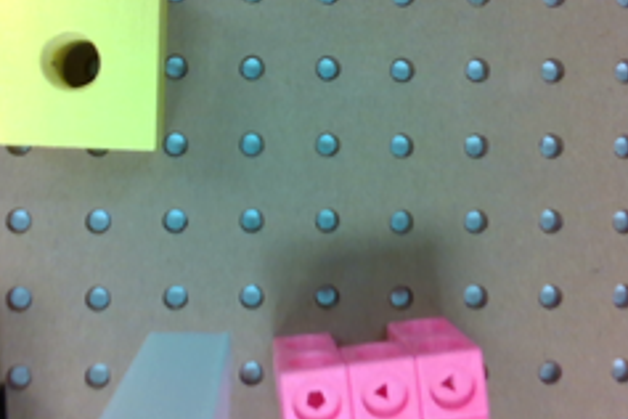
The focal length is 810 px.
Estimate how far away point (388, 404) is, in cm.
23.7
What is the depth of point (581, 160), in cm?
27.8
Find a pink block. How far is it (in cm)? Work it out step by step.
Location: (380, 367)
Edge pixels: (349, 389), (415, 381)
Apparent size = √((415 − 349)² + (389 − 381)²) = 66 px
Actual size ≈ 1.9 cm
Distance = focal length × actual size / apparent size = 810 × 1.9 / 66 = 23.3 cm
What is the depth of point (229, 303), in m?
0.271
